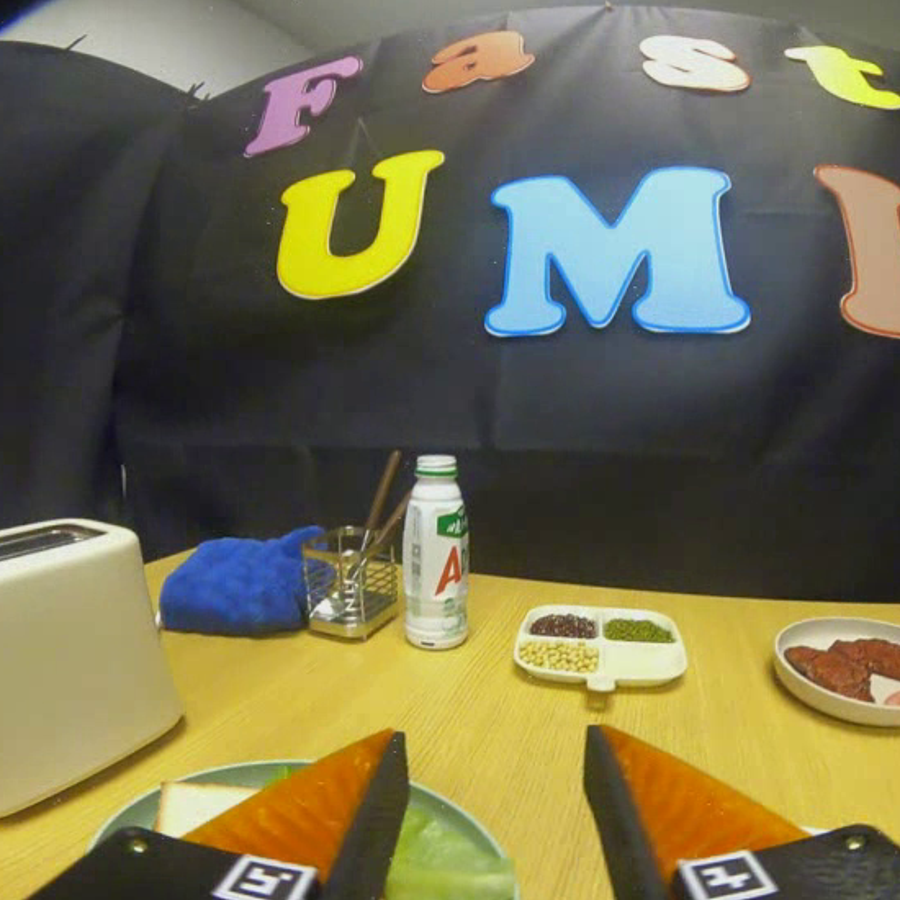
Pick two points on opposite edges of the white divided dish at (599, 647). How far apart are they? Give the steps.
True size ≈ 16.2 cm
Opposite edges: (514, 645), (686, 653)
Size in the image = √((686 − 514)² + (653 − 645)²) = 172 px
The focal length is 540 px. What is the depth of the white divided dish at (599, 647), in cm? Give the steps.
Distance from the camera = focal length × true size / size in the image = 540 × 16.2 / 172 = 50.9 cm
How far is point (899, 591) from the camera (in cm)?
58.7
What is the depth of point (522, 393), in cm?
69.4
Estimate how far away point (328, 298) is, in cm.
75.5
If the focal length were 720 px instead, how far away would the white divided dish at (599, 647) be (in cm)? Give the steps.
Distance from the camera = focal length × true size / size in the image = 720 × 16.2 / 172 = 67.8 cm
